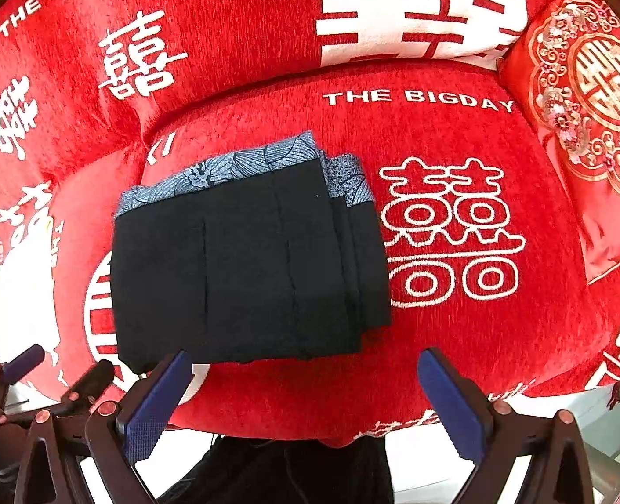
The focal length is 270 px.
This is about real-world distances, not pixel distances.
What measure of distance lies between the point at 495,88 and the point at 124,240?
1.902 ft

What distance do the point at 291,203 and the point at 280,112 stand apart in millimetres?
200

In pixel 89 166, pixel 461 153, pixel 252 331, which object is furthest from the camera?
pixel 89 166

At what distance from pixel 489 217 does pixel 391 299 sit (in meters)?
0.152

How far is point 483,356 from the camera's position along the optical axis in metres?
0.233

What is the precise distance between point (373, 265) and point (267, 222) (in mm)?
93

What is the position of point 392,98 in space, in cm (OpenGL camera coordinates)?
(11.4, 21.5, -32.1)

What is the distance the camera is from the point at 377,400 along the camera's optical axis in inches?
9.61

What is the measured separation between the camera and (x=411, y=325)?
0.249 metres

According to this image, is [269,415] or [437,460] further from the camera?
[437,460]

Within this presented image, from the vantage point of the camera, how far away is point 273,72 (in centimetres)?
32.0

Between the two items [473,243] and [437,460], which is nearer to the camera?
[473,243]

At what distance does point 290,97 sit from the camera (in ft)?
1.143

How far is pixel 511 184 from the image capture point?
0.858ft

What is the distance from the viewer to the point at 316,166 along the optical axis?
0.218 m

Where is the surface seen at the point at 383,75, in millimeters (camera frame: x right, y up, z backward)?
(111, 270, -336)

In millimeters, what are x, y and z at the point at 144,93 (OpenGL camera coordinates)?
(-246, 247, -301)

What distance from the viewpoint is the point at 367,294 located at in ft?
0.705

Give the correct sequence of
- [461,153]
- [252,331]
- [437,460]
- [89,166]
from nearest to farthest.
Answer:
1. [252,331]
2. [461,153]
3. [89,166]
4. [437,460]

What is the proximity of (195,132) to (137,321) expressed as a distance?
0.970 feet

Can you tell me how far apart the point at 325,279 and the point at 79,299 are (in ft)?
1.372

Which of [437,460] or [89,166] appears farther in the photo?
[437,460]

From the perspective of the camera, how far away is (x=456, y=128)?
29.4 centimetres
